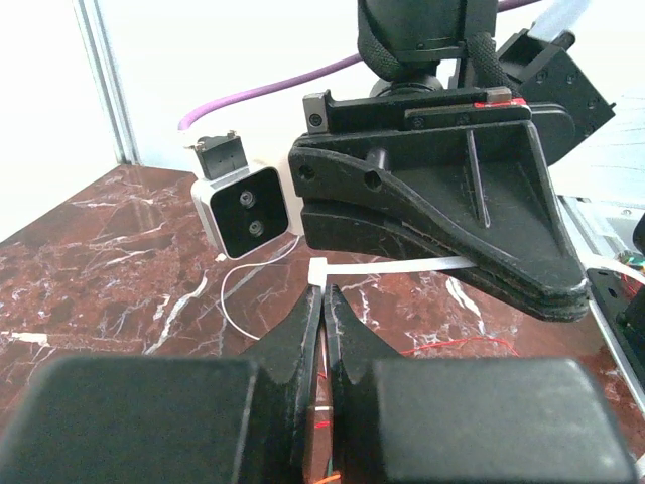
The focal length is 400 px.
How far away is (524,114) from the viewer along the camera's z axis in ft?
0.513

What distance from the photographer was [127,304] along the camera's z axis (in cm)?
40.5

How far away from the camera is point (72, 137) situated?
0.617m

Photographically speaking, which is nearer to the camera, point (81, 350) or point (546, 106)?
point (546, 106)

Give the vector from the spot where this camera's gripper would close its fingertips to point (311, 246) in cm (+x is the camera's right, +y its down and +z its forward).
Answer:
(0.0, -1.6, 4.5)

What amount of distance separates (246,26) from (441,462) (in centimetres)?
65.4

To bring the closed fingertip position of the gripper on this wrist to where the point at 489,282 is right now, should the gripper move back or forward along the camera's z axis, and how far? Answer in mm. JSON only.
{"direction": "back", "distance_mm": 23}

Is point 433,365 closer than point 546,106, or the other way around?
point 433,365

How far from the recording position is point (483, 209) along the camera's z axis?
0.135 metres

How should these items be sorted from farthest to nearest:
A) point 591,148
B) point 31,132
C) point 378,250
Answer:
1. point 591,148
2. point 31,132
3. point 378,250

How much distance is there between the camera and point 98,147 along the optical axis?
26.59 inches

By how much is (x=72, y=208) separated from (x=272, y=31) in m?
0.384

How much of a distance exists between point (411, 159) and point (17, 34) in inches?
23.68

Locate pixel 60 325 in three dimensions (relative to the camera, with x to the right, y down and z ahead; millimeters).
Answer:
(-255, 79, 379)

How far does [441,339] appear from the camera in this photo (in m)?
0.380

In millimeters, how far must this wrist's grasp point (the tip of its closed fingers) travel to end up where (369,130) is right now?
80

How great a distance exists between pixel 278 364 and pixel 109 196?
1.988 ft

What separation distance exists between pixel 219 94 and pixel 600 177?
0.619 m

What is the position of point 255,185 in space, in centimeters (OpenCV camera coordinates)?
(-3.5, -3.0, 20.2)

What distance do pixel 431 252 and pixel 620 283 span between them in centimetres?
42.0

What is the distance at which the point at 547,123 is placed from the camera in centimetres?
20.6

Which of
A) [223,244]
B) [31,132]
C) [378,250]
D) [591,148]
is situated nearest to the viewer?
[378,250]

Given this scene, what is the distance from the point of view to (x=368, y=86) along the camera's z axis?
0.592 meters

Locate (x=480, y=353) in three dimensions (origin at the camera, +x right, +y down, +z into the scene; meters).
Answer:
(0.147, 0.103, 0.368)

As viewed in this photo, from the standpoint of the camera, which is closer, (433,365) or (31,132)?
(433,365)

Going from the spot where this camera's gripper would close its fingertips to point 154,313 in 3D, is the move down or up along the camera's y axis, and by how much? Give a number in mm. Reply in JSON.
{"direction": "down", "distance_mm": 52}

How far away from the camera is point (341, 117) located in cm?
17.9
